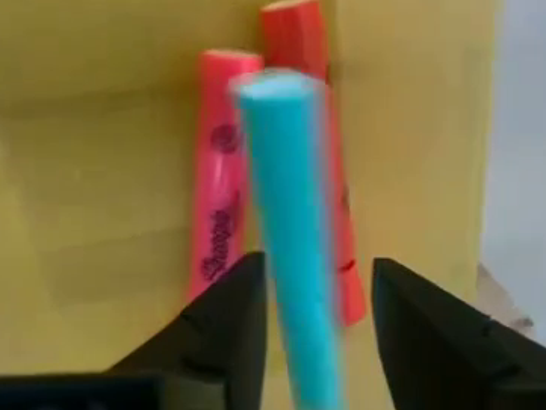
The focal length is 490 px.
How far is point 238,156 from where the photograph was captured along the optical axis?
143mm

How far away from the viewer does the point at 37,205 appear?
0.507ft

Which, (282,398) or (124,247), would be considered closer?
(124,247)

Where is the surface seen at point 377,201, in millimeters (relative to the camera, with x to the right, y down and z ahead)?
(41, -1, 193)

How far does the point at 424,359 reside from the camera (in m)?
0.08

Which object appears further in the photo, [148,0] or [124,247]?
[124,247]

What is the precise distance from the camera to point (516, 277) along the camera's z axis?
0.23m

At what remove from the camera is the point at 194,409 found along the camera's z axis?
0.156 ft

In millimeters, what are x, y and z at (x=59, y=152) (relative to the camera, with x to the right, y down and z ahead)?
(-65, -16, 150)

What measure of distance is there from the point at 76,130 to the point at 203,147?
40 millimetres

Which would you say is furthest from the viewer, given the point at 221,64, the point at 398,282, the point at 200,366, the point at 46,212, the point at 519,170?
the point at 519,170

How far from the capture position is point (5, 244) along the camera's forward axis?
0.514ft

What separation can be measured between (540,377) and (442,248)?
6.27 inches

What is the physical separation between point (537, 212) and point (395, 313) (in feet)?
0.54

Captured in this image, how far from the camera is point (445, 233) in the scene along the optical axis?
0.689 feet

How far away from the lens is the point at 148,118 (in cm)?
15.4

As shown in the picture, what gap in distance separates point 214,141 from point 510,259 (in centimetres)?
16.1
